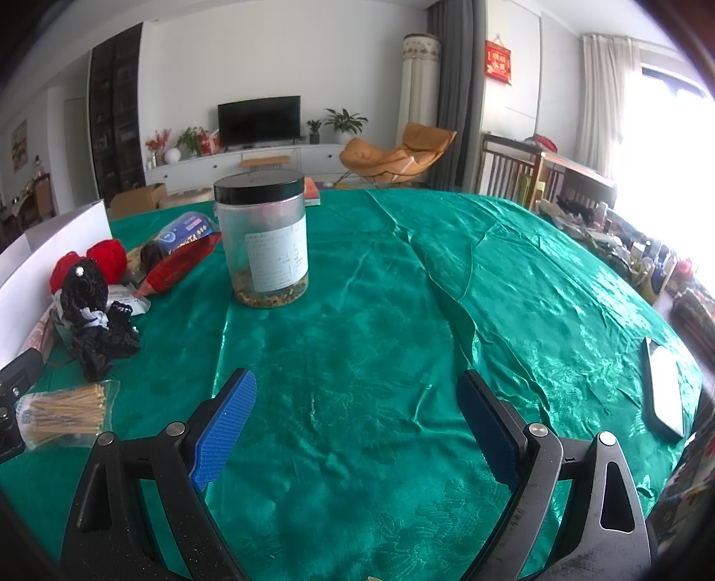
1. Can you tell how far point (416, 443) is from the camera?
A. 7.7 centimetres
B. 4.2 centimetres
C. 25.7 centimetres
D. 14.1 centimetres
D. 14.1 centimetres
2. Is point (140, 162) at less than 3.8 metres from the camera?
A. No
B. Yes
B. Yes
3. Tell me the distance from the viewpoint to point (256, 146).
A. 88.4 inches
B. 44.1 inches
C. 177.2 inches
A. 88.4 inches
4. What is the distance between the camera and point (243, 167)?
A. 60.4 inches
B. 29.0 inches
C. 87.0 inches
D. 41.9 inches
C. 87.0 inches
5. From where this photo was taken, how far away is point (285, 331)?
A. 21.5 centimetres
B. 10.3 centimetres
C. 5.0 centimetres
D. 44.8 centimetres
A. 21.5 centimetres
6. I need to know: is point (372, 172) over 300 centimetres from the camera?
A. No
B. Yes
A. No
